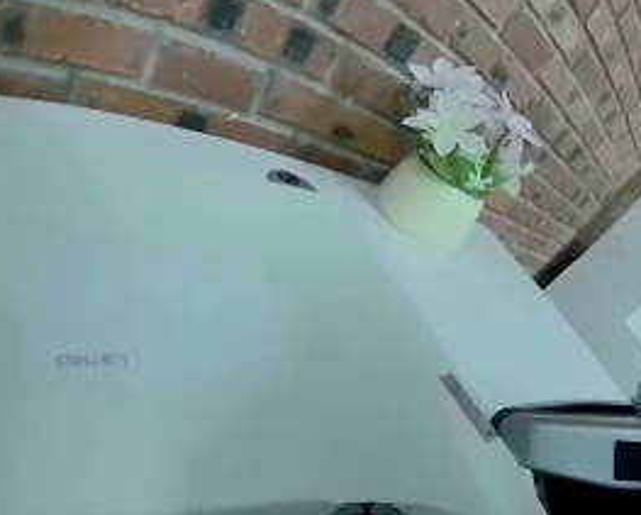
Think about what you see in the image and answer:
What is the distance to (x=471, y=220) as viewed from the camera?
436mm

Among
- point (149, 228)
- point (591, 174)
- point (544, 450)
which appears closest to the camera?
point (544, 450)

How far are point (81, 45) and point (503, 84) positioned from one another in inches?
20.63

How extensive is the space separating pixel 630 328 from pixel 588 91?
69.6 centimetres

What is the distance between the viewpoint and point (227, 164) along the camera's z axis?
0.344 meters

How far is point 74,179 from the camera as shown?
23.1 cm

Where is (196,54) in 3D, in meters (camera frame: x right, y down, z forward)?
(-0.120, -0.194, 0.335)

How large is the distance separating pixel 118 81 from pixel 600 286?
1199mm

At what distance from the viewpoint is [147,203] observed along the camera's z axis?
25.0cm

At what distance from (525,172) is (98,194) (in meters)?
0.460

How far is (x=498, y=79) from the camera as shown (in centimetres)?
48.6

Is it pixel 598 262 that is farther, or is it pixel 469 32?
pixel 598 262

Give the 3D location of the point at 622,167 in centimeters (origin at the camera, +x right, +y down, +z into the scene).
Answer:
(81.8, -28.4, 81.8)

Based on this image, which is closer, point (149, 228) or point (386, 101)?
point (149, 228)

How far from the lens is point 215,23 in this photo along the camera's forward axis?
32.1cm

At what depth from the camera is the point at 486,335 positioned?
33.7 centimetres

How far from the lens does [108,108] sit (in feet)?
1.092

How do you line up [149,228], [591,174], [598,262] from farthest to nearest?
[598,262] → [591,174] → [149,228]

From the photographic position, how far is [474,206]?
1.369 ft

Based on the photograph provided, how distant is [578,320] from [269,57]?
1090 mm

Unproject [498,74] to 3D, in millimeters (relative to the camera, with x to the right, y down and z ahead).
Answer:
(247, -274, 478)

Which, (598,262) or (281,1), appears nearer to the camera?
(281,1)

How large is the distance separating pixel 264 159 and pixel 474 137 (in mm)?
212
